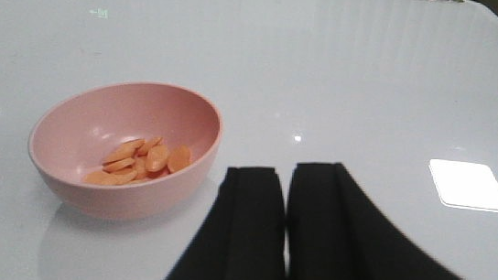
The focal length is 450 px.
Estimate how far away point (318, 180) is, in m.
0.11
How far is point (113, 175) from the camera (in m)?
0.36
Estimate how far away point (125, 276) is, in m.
0.29
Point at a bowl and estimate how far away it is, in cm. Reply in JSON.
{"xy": [89, 124], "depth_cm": 37.6}
